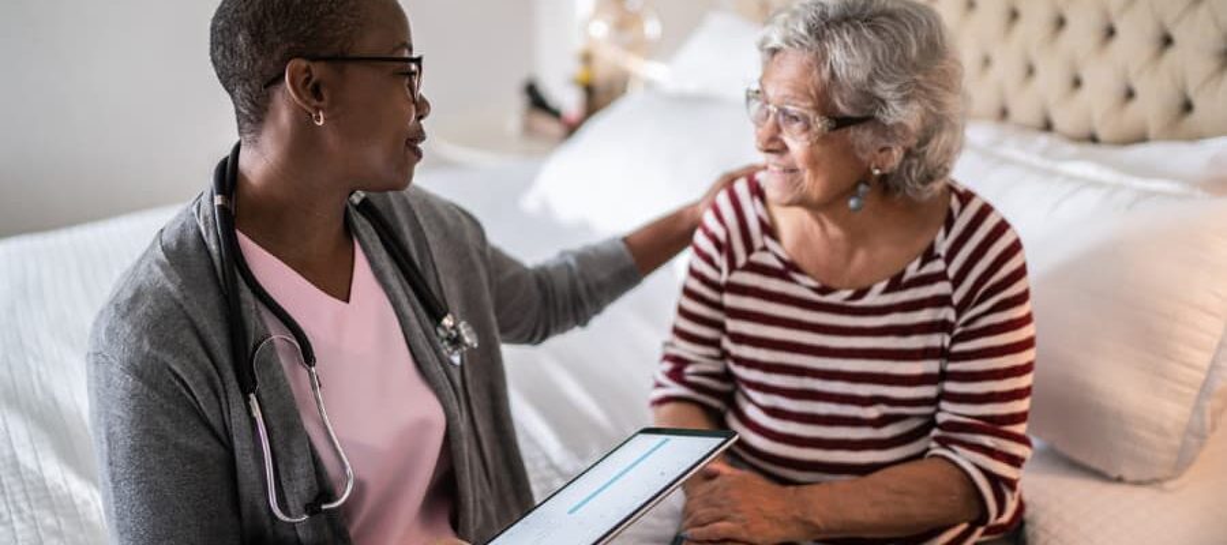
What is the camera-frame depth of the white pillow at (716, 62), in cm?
248.8
